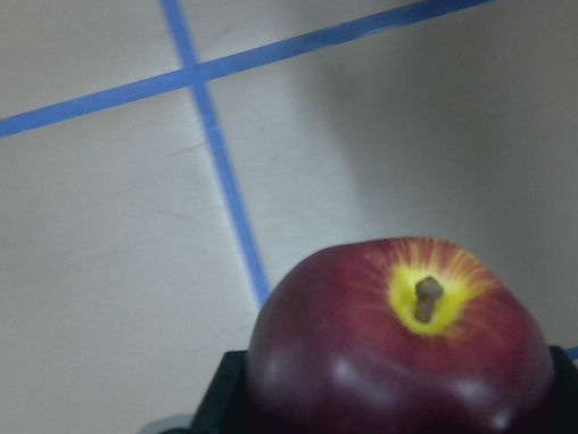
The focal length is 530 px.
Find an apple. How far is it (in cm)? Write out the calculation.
Pixel: (389, 342)
Opposite edges: (247, 356), (538, 330)
Size in pixels = √((538 − 247)² + (356 − 330)²) = 292 px
Physical size ≈ 7.6 cm
Depth = focal length × physical size ÷ size in pixels = 530 × 7.6 ÷ 292 = 13.8 cm
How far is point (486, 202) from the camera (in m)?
0.33
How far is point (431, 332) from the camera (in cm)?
13.1
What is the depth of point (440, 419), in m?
0.12
